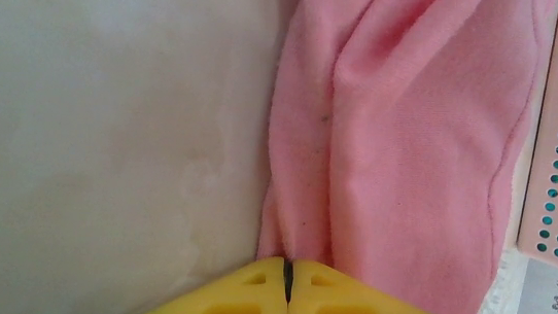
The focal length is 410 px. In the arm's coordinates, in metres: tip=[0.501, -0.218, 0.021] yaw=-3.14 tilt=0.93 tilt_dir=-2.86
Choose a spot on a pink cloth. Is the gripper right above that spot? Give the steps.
Pink cloth: pixel (416, 46)
Going straight down, the gripper lands at: (269, 272)
Error right in the picture: about 0.034 m
Error up in the picture: about 0.053 m
Picture right, in the arm's axes = (cos(yaw), sin(yaw)) = (cos(-3.14), sin(-3.14)) = (-1.000, -0.002)
Picture up, in the arm's axes = (-sin(yaw), cos(yaw)) = (0.002, -1.000)
Move = error right * picture right + error up * picture up = 0.034 * (-1.000, -0.002) + 0.053 * (0.002, -1.000) = (-0.034, -0.053) m
New position = tip + move = (0.501, -0.218) + (-0.034, -0.053) = (0.467, -0.271) m
Distance to move = sqrt((-0.034)^2 + (-0.053)^2) = 0.063 m
Lined up (within 0.02 m)? 0.063 >= 0.02, so no
